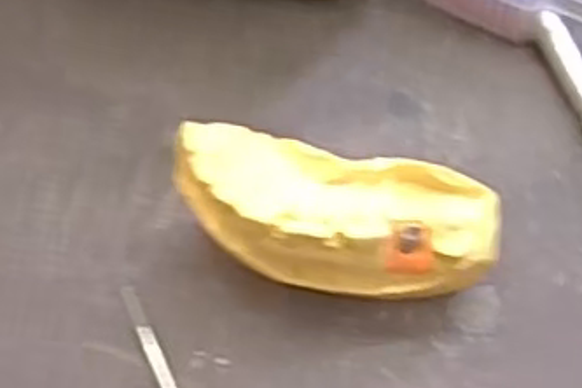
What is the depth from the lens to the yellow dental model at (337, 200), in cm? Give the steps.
Edge pixels: (176, 188), (498, 252)
True size across the line of sight ≈ 6.8 cm
Size in the image = √((498 − 176)² + (252 − 188)²) = 328 px
Focal length ≈ 1010 px
Distance = focal length × true size / size in the image = 1010 × 6.8 / 328 = 20.9 cm
